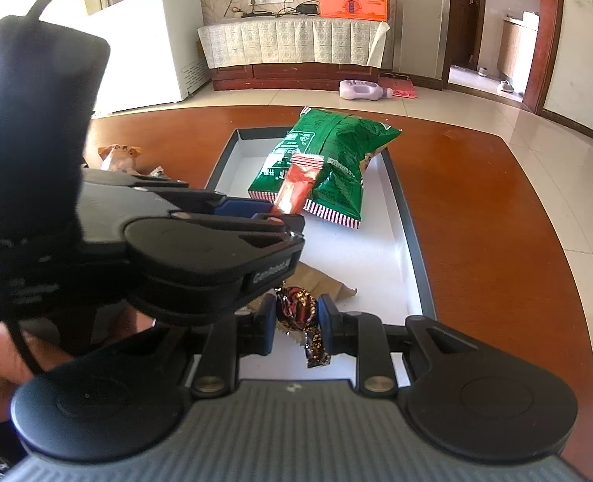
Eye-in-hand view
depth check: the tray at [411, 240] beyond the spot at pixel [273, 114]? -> Nope
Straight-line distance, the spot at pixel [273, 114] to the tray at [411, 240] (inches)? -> Estimated: 13.0 in.
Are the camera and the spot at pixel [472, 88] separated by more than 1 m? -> Yep
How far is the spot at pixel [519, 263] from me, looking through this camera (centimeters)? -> About 22.4 cm.
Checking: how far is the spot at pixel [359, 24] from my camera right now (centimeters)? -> Somewhere near 128.7 cm.
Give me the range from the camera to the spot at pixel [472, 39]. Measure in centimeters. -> 218.2 cm, roughly.
